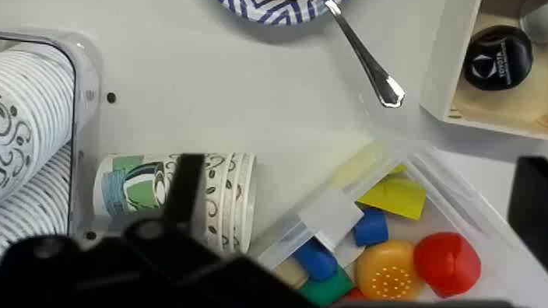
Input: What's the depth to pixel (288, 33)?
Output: Roughly 50.7 cm.
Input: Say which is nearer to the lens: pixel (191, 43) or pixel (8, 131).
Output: Pixel (8, 131).
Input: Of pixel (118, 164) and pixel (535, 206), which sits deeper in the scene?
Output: Pixel (118, 164).
